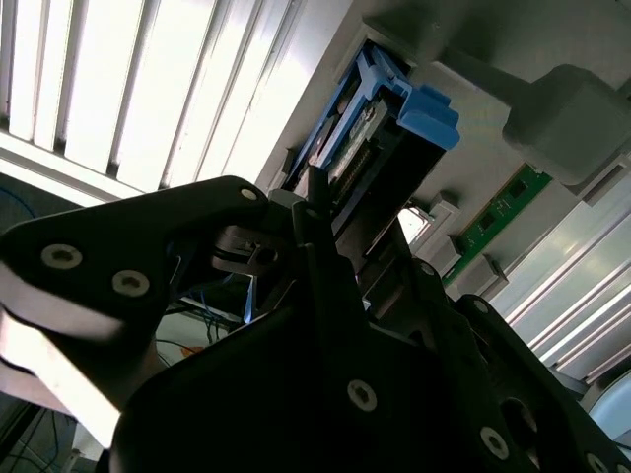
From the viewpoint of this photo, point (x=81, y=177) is 12 in away.
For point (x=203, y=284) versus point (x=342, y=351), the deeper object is point (x=203, y=284).
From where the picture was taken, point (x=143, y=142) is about 11 in away.
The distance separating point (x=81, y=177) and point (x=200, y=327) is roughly 44 in.
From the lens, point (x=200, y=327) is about 53 in away.
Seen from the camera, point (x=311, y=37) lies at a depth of 9 in.
